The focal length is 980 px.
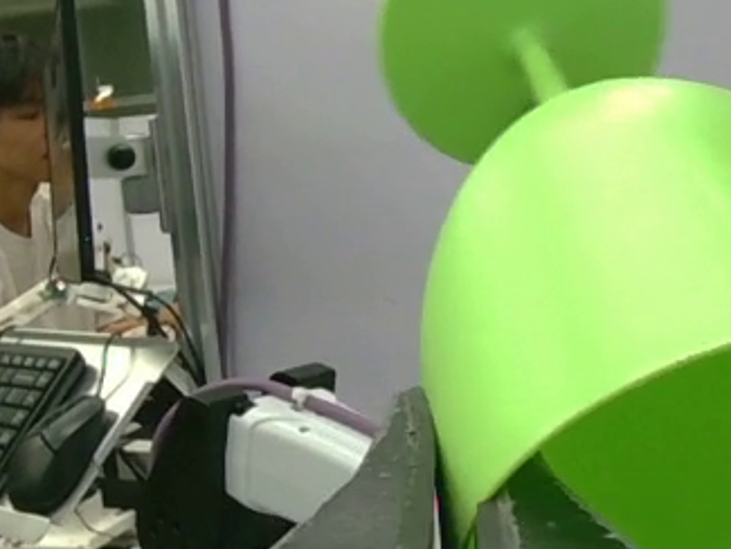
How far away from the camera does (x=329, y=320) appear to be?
2.796 ft

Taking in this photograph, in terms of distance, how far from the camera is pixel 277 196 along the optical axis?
0.85 m

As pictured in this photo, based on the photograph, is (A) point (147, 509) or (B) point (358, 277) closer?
(A) point (147, 509)

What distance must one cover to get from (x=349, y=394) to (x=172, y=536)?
331 mm

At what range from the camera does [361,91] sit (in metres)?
0.81

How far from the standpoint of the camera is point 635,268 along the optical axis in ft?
0.37

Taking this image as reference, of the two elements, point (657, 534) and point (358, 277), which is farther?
point (358, 277)

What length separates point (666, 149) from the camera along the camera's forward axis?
0.13 m

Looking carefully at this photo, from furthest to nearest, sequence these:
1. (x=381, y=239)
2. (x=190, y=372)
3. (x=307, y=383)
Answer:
(x=190, y=372), (x=381, y=239), (x=307, y=383)

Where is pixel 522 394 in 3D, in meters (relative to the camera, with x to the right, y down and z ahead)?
(0.018, 0.014, 0.111)

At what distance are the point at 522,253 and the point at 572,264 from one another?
11 millimetres

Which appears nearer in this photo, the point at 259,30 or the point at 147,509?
the point at 147,509

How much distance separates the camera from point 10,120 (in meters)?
1.65

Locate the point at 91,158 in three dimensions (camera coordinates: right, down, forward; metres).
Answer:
(-0.219, -0.093, 0.818)

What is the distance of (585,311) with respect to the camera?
11.2 centimetres

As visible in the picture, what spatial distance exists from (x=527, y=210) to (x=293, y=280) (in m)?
0.73

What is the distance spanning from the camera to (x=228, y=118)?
0.86 metres

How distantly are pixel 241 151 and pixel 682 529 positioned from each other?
0.74 metres

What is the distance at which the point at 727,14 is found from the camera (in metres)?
0.69

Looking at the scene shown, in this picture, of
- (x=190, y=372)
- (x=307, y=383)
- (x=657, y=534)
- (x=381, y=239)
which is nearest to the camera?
(x=657, y=534)

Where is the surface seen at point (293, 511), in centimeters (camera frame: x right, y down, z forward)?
(-3.5, 11.9, 49.0)

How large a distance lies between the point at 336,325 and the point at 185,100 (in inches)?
9.09
